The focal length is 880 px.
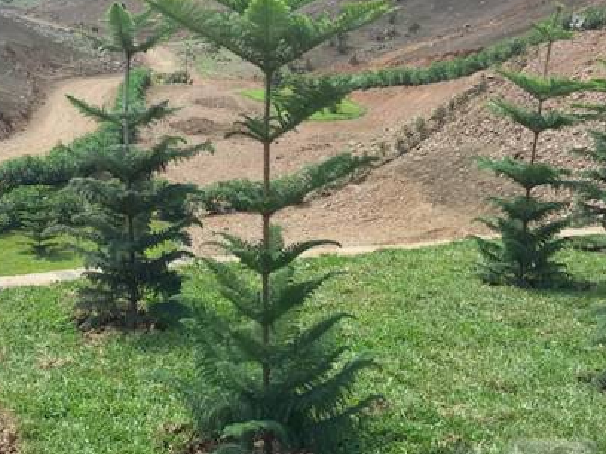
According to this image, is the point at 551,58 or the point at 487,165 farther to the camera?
the point at 551,58

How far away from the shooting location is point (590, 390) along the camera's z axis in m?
9.15

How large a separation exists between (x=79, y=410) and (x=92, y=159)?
3683 mm

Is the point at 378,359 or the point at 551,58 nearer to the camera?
the point at 378,359

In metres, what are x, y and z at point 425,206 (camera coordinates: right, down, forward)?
(3.42, -0.56, 25.04)

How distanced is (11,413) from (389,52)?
50763 mm

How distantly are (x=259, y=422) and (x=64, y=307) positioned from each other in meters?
6.98

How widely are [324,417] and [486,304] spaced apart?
18.4ft

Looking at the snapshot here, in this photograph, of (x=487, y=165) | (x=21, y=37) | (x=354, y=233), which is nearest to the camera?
(x=487, y=165)

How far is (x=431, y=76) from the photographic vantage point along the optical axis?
39.1 meters

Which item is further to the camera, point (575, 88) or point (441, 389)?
point (575, 88)

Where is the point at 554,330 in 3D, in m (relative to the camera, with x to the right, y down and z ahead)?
(3.23, 1.33, 11.61)

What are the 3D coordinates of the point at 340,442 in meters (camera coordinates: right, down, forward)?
(0.33, 1.89, 7.73)

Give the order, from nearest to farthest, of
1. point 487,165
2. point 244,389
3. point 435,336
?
1. point 244,389
2. point 435,336
3. point 487,165

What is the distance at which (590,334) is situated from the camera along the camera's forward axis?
37.0ft

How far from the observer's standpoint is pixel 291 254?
22.7 ft

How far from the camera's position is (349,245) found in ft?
69.7

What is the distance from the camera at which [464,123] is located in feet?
96.1

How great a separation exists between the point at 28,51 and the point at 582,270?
159 feet

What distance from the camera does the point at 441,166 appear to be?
88.7ft

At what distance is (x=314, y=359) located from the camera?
7.51m

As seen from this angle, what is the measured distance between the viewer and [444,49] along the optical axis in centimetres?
4810

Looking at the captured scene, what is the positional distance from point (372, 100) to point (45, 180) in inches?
696
